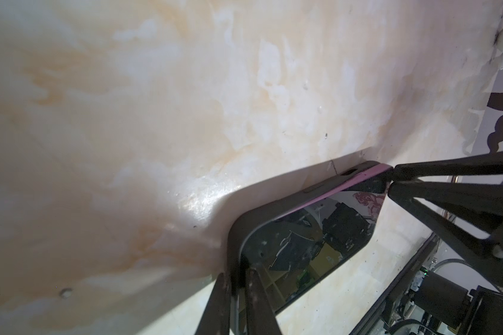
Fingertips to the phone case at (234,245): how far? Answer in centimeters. 1.9
